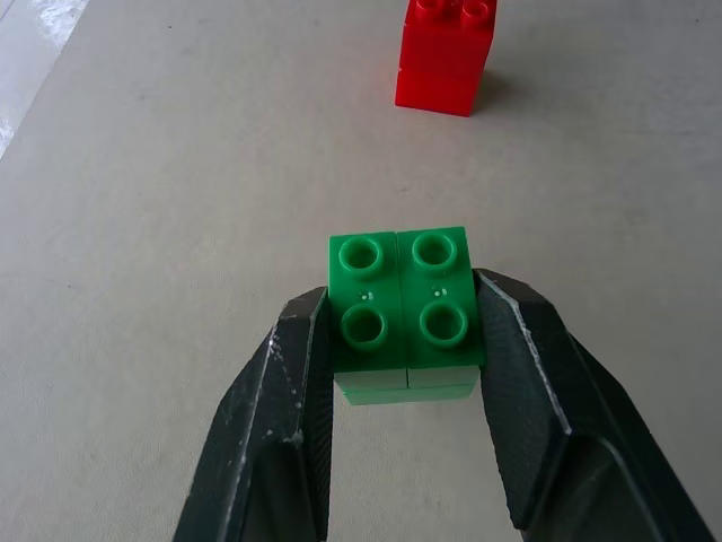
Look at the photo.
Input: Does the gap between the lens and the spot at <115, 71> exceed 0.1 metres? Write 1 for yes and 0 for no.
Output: 1
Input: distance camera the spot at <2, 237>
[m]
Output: The spot at <2, 237> sits 0.155 metres from the camera.
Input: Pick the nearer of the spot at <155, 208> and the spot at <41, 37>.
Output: For the spot at <155, 208> versus the spot at <41, 37>, closer to the camera is the spot at <155, 208>.
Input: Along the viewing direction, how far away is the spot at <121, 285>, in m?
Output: The distance from the camera to the spot at <121, 285> is 0.146 metres.
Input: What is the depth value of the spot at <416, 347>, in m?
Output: The distance between the lens and the spot at <416, 347> is 0.090 metres.
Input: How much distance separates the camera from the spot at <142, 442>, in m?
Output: The range from the camera to the spot at <142, 442> is 0.127 metres.
